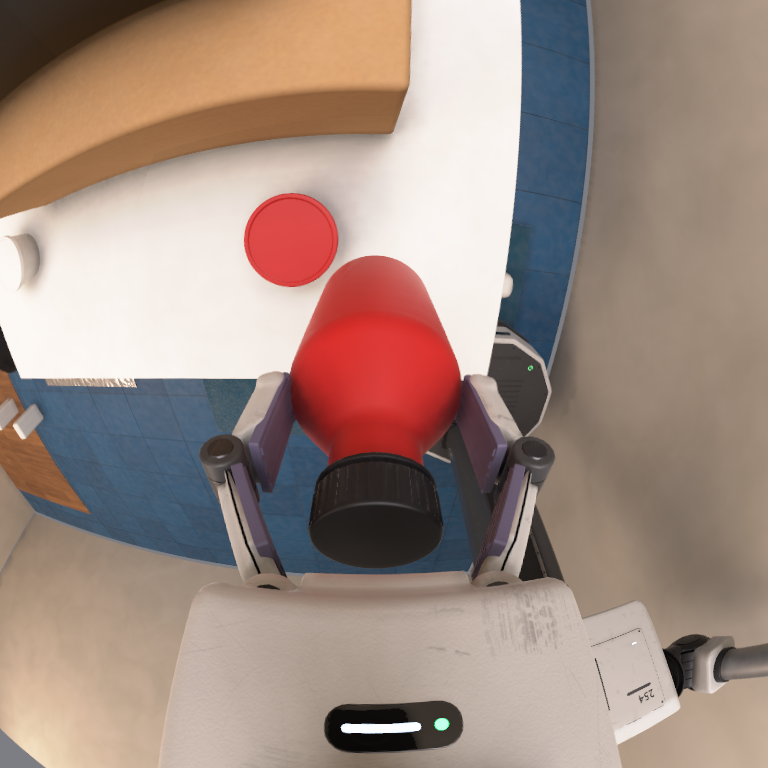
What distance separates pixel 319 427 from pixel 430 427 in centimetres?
4.0

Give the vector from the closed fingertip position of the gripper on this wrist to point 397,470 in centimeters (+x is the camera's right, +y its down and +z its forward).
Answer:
(0.6, 1.3, -4.8)

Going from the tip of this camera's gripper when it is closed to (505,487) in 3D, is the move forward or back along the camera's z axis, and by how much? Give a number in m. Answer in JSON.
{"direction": "back", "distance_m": 0.046}

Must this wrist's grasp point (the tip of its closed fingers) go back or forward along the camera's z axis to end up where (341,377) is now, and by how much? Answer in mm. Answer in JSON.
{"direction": "back", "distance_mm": 19}

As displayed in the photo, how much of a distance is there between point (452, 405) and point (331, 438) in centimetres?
5.1

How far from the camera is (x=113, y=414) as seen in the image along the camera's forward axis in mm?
1508

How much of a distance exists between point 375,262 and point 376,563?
0.532 ft

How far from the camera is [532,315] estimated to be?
127.7 cm

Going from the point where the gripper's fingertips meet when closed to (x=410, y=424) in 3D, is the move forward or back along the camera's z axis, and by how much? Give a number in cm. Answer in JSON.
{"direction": "back", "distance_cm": 2.3}

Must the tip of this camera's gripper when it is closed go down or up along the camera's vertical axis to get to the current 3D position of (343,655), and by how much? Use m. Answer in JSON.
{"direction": "down", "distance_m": 0.030}

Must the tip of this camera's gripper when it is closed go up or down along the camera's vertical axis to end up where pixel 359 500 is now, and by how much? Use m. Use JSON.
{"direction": "down", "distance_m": 0.018}

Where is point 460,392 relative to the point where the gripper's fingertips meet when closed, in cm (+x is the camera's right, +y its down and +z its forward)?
(3.5, -0.7, 0.4)

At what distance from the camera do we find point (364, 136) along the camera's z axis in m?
0.355

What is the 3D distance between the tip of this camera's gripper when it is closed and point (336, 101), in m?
0.238

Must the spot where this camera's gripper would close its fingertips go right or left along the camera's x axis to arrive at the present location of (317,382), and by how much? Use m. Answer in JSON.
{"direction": "left", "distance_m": 0.021}

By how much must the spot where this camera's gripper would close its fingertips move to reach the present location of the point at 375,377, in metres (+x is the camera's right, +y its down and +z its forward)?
(0.000, -0.012, -0.021)

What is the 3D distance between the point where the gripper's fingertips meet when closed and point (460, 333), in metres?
0.405

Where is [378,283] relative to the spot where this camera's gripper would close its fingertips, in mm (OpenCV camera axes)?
(0, -58, 22)

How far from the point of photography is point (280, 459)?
4.76 inches

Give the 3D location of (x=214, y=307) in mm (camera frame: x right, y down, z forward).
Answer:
(-263, -119, 475)
